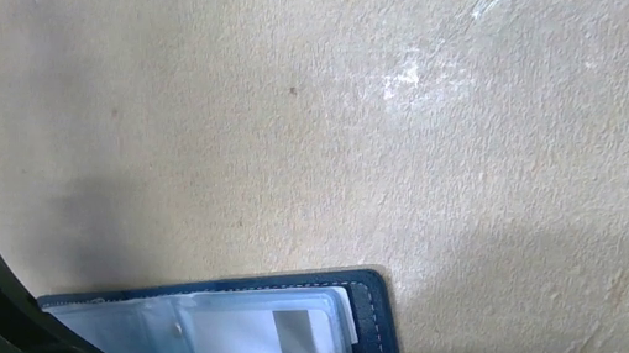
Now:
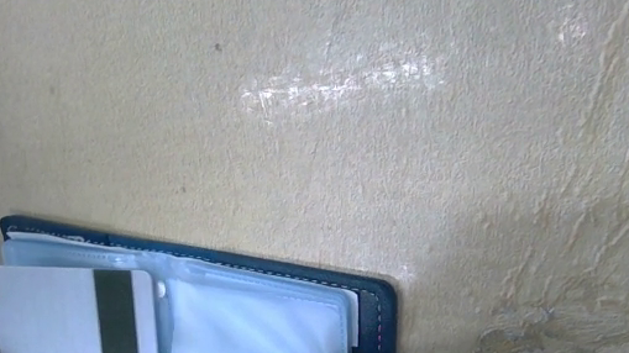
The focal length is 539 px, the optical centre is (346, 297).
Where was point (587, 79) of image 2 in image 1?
out of view
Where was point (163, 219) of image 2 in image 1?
[215, 249]
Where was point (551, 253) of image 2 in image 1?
[619, 330]
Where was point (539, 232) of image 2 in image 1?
[609, 308]
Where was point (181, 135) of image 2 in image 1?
[244, 170]
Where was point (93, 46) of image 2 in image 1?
[162, 74]
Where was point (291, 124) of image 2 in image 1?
[361, 173]
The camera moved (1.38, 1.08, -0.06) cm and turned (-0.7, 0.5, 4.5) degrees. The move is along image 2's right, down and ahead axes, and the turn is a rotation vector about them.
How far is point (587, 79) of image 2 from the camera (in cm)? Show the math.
In image 1: out of view, so can't triangulate
Depth ≈ 10.0 cm
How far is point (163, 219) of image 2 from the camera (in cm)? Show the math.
In image 1: (215, 249)
Lens distortion: small
Corrected for the turn = (215, 249) rotated by (0.7, -0.5, -4.5) degrees = (206, 253)
Shift in x = 206 - 163 = 43 px
Pixels from centre = 206 - 346 = -140 px
Depth = (focal length × move right - pixels from centre × move ahead) / shift = (539 × 1.38 - (-140) × (-0.06)) / 43 = (743.82 - 8.4) / 43 = 735.42 / 43 = 17.1 cm
